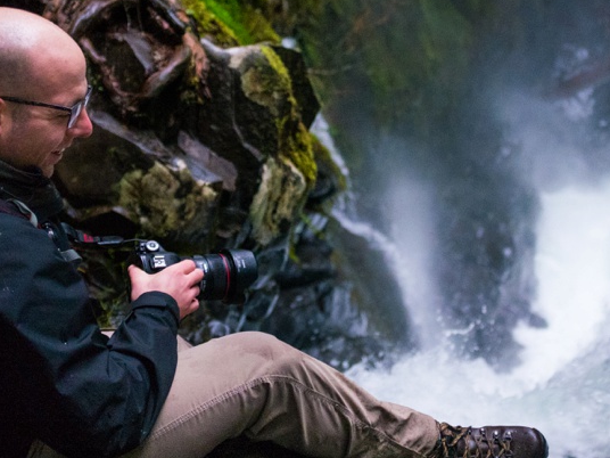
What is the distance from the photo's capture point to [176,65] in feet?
12.5

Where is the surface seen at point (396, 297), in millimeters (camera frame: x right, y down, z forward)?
(868, 646, 6272)

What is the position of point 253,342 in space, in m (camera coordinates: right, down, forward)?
(-0.18, 0.41, 2.42)

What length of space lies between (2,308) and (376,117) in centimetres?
583

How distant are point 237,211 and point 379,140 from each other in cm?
326

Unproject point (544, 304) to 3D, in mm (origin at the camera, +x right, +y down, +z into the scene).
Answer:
(2745, 863, 7551)

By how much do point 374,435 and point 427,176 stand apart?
18.2 feet

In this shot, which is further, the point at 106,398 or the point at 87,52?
the point at 87,52

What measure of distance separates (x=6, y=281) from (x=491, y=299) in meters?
6.15

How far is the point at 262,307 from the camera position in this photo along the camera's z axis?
4.92m

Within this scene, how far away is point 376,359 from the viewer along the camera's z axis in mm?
5390

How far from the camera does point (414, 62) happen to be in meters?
7.70

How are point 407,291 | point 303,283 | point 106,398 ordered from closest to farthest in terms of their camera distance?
point 106,398 < point 303,283 < point 407,291

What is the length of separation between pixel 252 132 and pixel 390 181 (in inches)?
127

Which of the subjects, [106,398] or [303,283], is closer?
[106,398]

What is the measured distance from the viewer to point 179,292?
2198 millimetres

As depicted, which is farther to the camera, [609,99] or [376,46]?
[609,99]

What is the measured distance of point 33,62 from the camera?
199 cm

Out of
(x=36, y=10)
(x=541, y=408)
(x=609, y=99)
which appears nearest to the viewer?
(x=36, y=10)

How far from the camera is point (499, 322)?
269 inches

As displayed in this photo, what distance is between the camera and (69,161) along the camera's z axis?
3587 millimetres

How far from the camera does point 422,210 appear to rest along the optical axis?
744cm

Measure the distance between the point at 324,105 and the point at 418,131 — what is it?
1682 millimetres
